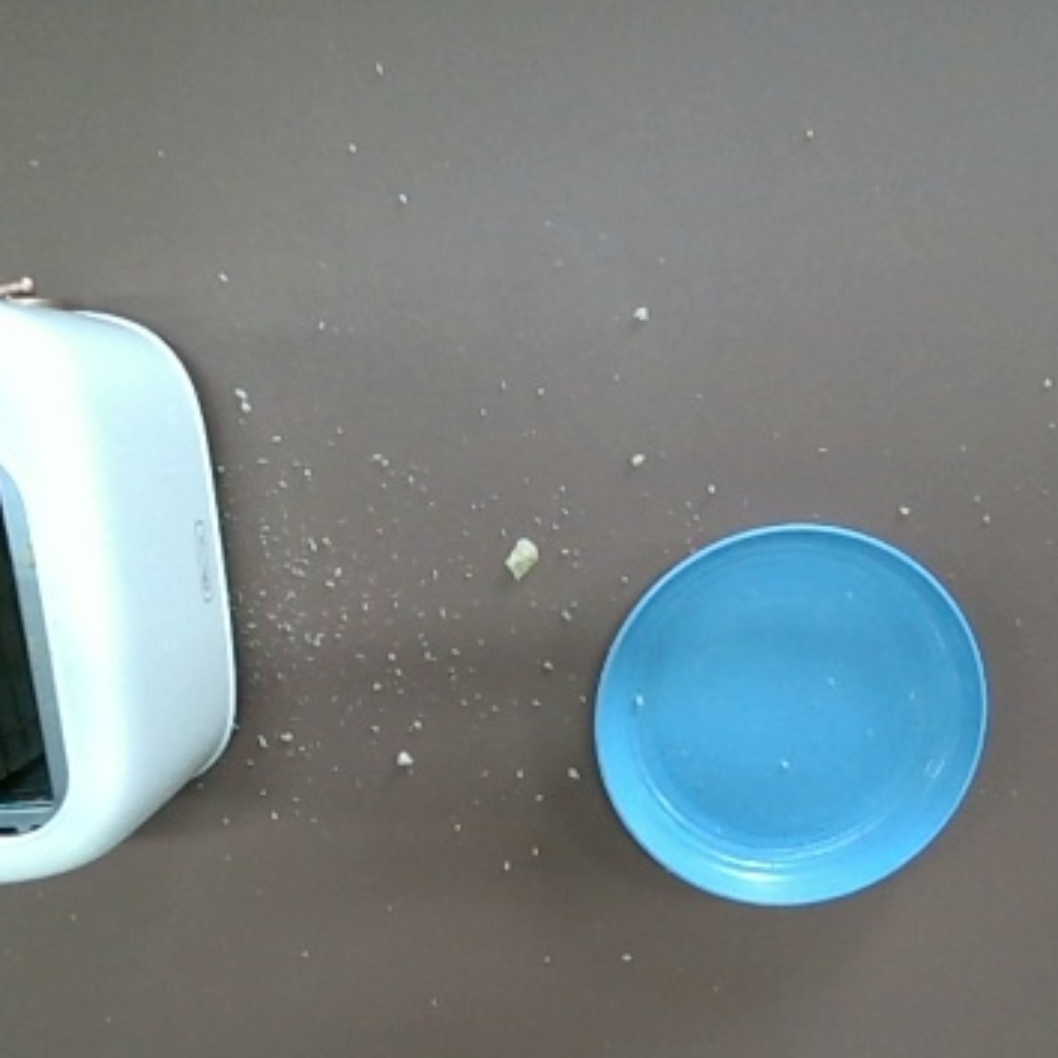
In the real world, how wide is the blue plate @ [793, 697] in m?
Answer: 0.196
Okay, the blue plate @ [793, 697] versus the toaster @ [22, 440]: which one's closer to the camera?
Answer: toaster
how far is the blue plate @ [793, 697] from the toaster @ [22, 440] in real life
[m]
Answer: 0.372
